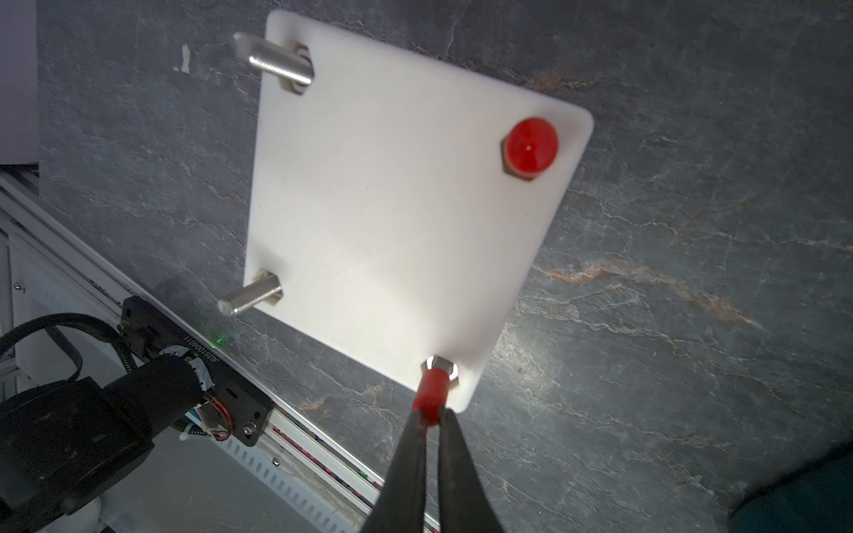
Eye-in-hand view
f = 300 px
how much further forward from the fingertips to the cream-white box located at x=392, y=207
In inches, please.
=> 1.4
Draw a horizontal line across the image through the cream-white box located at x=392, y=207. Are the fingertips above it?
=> no
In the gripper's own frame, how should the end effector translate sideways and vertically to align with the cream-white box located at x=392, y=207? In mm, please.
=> left 13, then up 57
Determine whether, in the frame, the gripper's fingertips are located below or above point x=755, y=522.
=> above
